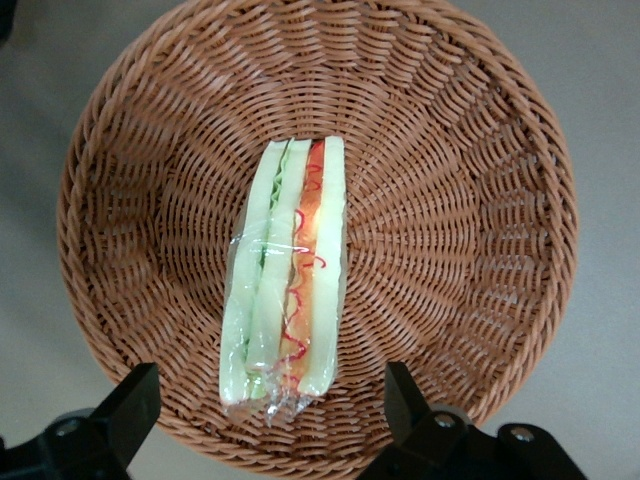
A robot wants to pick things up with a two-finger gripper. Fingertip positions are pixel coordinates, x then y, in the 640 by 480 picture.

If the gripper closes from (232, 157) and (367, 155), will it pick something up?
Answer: No

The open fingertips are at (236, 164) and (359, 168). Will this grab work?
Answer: No

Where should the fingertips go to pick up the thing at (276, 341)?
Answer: [[197, 300], [369, 307]]

